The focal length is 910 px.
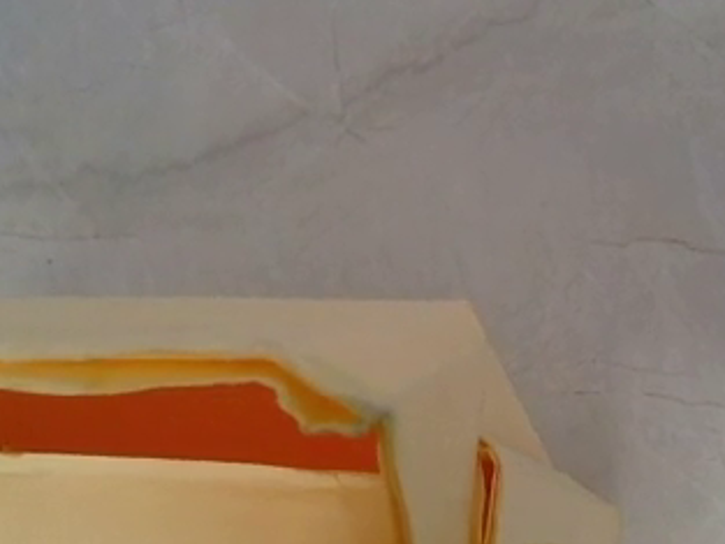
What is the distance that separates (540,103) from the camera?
19.9 centimetres

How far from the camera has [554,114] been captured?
0.197 metres

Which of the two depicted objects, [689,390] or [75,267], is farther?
[75,267]

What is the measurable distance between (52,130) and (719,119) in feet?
0.548

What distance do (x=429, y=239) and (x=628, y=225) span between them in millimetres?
44

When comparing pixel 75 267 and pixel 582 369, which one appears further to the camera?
pixel 75 267

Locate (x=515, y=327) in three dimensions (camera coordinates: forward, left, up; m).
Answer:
(0.194, -0.033, -0.012)

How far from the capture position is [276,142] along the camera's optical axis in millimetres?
221

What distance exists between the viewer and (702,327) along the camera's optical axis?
0.180m

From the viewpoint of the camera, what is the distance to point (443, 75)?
0.682 ft

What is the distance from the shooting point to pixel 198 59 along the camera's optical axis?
232 mm

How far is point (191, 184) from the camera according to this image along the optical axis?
0.228 m

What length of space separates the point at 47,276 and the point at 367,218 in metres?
0.087

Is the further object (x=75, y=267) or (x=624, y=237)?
(x=75, y=267)

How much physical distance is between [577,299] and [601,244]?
0.013 meters

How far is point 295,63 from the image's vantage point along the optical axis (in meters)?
0.222

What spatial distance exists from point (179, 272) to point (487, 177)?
0.258 feet

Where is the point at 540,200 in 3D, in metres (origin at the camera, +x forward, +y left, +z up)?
(0.196, -0.039, 0.016)

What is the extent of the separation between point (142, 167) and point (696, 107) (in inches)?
5.29

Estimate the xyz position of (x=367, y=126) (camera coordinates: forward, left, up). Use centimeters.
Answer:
(21.3, -0.2, 3.4)

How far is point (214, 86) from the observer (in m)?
0.230
